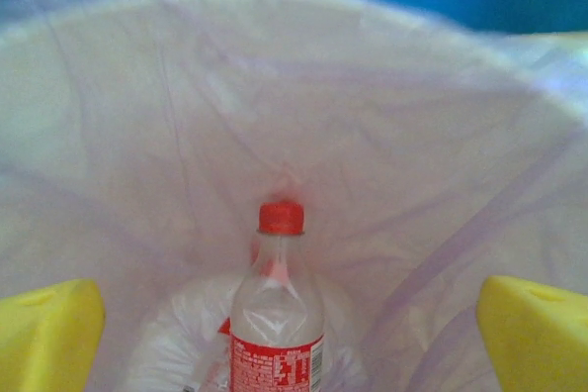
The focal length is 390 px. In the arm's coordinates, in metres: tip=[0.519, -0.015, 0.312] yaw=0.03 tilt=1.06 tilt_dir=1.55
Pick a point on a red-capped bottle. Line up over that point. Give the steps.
Red-capped bottle: pixel (276, 319)
Spot straight below the gripper: (266, 372)
Offset right in the picture ≈ 0.005 m
Offset up in the picture ≈ 0.028 m
Picture right, in the arm's axes = (cos(yaw), sin(yaw)) = (cos(0.03), sin(0.03)) = (1.000, 0.030)
Picture up, in the arm's axes = (-sin(yaw), cos(yaw)) = (-0.030, 1.000)
Move = offset right × picture right + offset up × picture up = 0.005 × (1.000, 0.030) + 0.028 × (-0.030, 1.000) = (0.004, 0.028) m
New position = tip + move = (0.519, -0.015) + (0.004, 0.028) = (0.523, 0.013) m
Length of the move = √(0.004² + 0.028²) = 0.028 m
Lined up to begin with (within 0.02 m)? 0.028 ≥ 0.02, so no
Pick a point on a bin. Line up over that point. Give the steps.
Bin: pixel (116, 115)
Spot straight below the gripper: (266, 372)
Offset right in the picture ≈ -0.073 m
Offset up in the picture ≈ 0.088 m
Picture right, in the arm's axes = (cos(yaw), sin(yaw)) = (cos(0.03), sin(0.03)) = (1.000, 0.030)
Picture up, in the arm's axes = (-sin(yaw), cos(yaw)) = (-0.030, 1.000)
Move = offset right × picture right + offset up × picture up = -0.073 × (1.000, 0.030) + 0.088 × (-0.030, 1.000) = (-0.076, 0.086) m
New position = tip + move = (0.519, -0.015) + (-0.076, 0.086) = (0.443, 0.071) m
Length of the move = √((-0.076)² + 0.086²) = 0.115 m
Lined up to begin with (within 0.02 m)? 0.115 ≥ 0.02, so no
